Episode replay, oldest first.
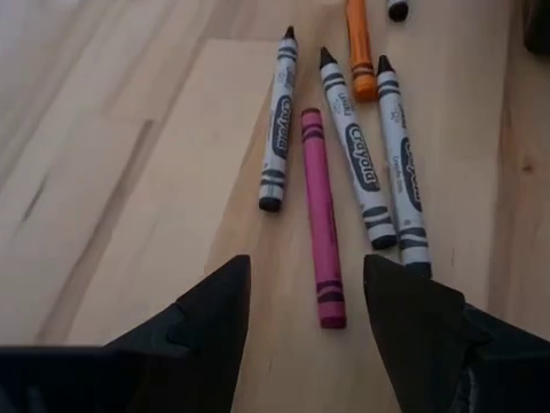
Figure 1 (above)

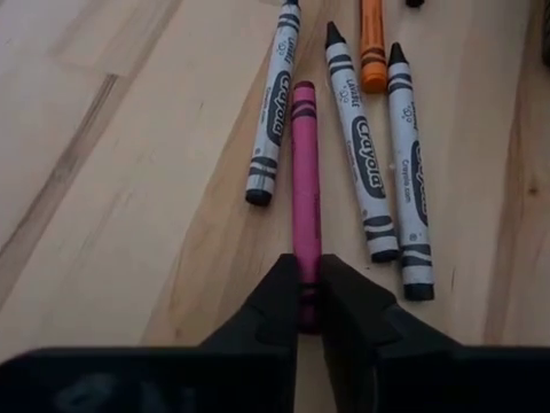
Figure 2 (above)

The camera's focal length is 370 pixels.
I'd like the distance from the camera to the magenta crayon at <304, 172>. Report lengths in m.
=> 0.119 m
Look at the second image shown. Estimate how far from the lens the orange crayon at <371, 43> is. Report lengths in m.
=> 0.135 m
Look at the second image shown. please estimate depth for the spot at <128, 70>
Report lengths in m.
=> 0.141 m
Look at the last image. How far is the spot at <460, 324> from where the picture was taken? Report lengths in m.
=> 0.108 m
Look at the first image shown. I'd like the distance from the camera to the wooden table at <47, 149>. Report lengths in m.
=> 0.177 m
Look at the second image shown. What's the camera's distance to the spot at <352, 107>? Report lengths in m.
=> 0.125 m
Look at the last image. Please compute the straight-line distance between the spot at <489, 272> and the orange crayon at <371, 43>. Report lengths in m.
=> 0.088 m
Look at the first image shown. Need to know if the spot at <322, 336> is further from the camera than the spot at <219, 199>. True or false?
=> false
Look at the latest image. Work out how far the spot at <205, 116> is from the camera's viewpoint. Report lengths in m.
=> 0.133 m
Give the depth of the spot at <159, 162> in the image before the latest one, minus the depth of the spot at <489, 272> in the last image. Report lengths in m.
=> 0.048 m
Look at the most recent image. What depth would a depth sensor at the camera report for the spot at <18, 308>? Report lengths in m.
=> 0.112 m
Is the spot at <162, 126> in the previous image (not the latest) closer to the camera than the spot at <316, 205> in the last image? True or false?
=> false
